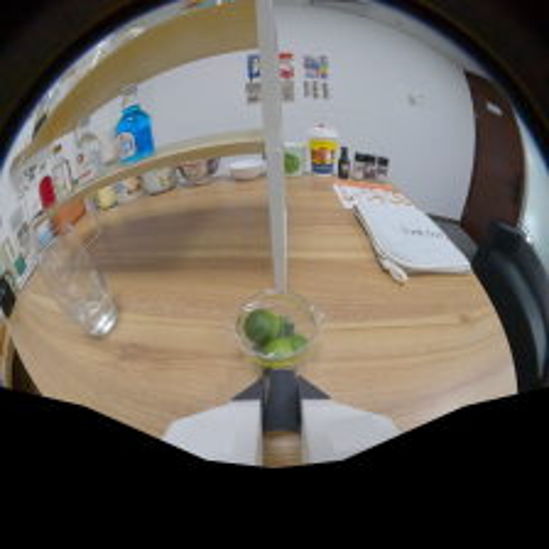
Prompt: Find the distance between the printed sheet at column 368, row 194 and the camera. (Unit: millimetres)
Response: 461 millimetres

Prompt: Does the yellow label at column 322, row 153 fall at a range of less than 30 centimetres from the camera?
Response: No

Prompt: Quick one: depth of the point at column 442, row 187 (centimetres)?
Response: 167.9 centimetres

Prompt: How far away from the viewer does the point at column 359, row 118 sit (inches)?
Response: 54.9 inches

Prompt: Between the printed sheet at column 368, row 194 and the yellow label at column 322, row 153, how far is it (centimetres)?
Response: 17.1 centimetres

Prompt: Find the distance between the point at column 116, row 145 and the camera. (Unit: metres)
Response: 0.135 metres

